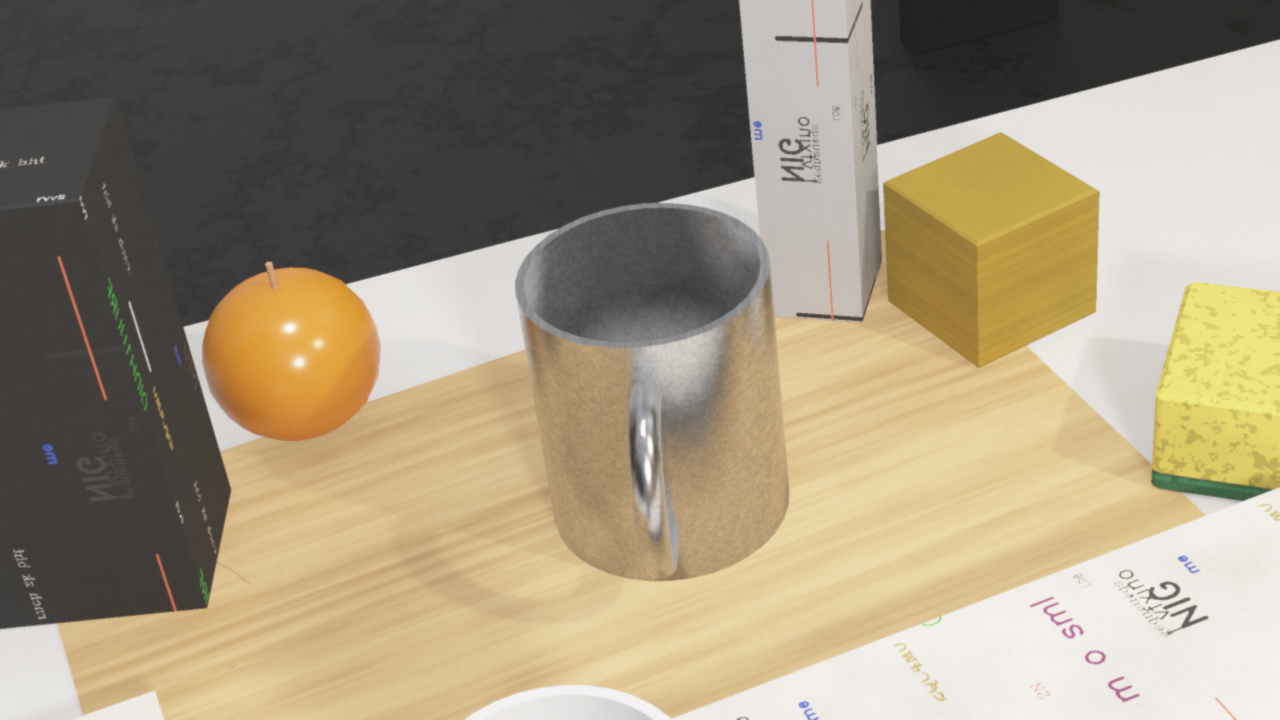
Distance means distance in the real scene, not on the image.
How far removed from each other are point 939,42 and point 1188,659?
1.71 m

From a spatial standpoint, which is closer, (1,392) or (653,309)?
(1,392)

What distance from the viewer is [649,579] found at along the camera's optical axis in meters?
0.68

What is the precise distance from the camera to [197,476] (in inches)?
27.39

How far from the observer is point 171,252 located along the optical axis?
81.99 inches

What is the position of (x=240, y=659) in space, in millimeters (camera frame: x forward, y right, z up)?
(670, -130, -98)

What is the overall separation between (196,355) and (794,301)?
9.38 inches

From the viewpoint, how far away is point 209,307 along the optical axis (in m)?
1.99

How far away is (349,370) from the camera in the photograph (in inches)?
28.89

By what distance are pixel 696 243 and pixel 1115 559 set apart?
17.2 cm

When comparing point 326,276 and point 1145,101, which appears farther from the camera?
point 1145,101

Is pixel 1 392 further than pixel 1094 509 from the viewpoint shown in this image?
No

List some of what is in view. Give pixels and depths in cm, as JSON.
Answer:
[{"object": "mug", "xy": [657, 388], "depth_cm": 63.0}]

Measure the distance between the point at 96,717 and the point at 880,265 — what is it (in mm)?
348

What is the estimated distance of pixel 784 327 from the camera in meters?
0.79

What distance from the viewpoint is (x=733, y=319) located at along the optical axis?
24.77 inches

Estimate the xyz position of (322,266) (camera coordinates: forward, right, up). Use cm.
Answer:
(203.1, -31.4, 9.3)

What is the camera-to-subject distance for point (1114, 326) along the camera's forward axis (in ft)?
2.51
